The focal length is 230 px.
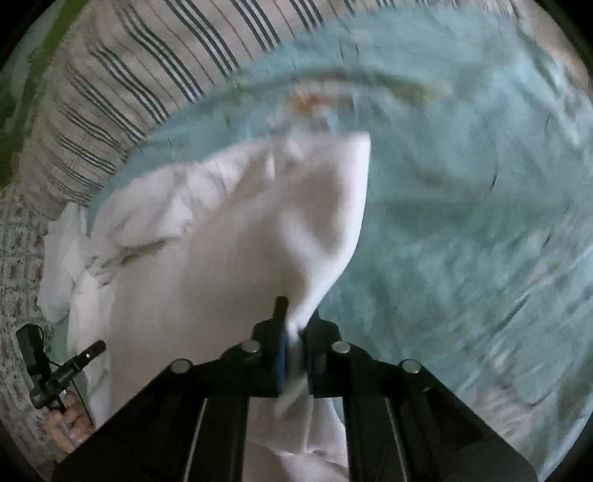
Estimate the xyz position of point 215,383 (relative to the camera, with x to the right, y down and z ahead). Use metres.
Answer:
(-0.026, 0.046, 0.062)

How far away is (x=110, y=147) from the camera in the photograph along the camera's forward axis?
1.165 feet

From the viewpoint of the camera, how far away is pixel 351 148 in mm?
152

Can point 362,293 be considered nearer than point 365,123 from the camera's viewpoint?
Yes

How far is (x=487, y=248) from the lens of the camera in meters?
0.09

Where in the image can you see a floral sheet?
[19, 260]

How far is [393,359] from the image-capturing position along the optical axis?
0.327ft

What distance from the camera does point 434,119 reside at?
141mm

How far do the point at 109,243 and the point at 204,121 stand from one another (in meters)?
0.23

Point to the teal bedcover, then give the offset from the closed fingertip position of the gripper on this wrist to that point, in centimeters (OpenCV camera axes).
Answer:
(463,223), offset (9.8, -4.9, -2.3)

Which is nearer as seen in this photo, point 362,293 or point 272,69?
point 362,293

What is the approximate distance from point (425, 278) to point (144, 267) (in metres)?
0.31

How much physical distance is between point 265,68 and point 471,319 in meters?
0.36

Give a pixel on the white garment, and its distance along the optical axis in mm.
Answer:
(241,230), 187 mm

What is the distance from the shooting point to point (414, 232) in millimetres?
122

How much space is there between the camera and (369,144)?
158mm

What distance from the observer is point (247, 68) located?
27.5 cm

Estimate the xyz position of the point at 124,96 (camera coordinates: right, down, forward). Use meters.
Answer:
(-0.319, -0.279, 0.269)

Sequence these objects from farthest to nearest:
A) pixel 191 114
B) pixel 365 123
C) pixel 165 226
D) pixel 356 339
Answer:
pixel 191 114 → pixel 165 226 → pixel 365 123 → pixel 356 339
